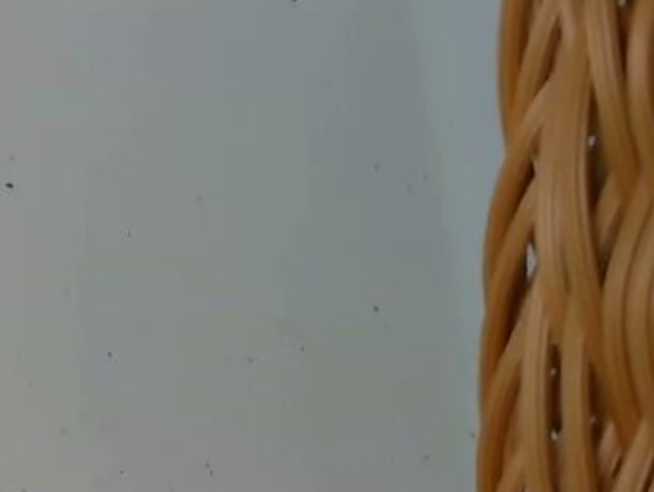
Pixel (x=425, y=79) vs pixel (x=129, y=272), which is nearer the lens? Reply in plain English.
Of pixel (x=425, y=79) and pixel (x=129, y=272), the lower depth value goes to pixel (x=129, y=272).
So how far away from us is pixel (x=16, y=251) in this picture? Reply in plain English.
Pixel (x=16, y=251) appears at a camera distance of 27.6 centimeters.
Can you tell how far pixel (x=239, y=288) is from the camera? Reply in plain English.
The depth of pixel (x=239, y=288) is 29.9 centimeters.
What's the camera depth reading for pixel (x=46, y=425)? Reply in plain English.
From the lens, pixel (x=46, y=425) is about 27.6 centimeters away.
